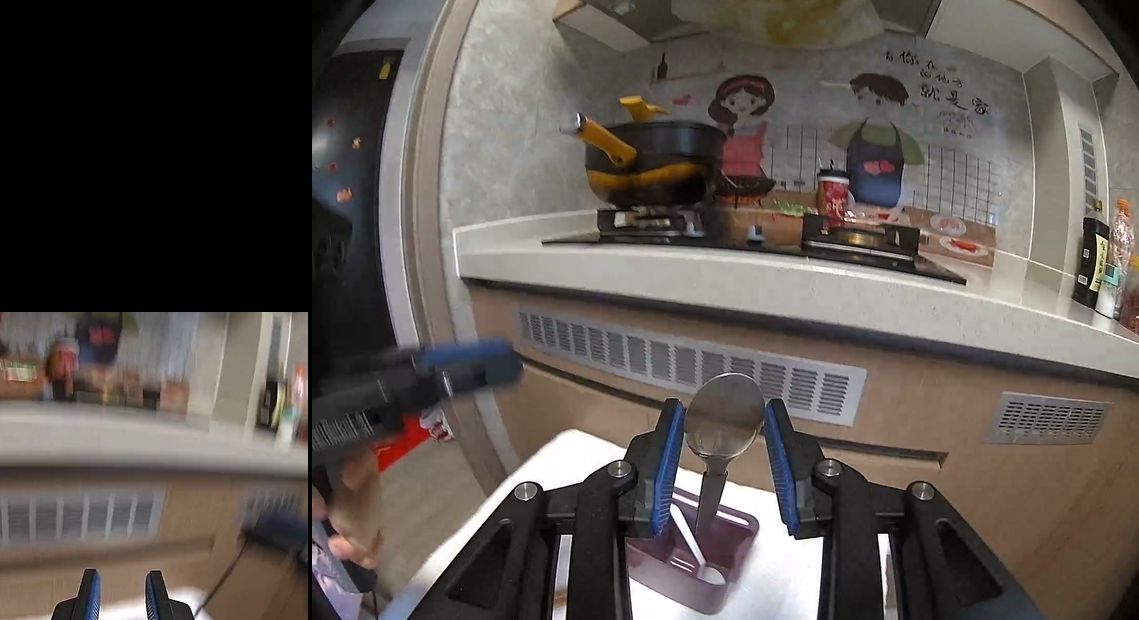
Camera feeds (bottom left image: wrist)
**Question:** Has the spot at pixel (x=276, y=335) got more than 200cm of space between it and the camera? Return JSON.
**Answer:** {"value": false}

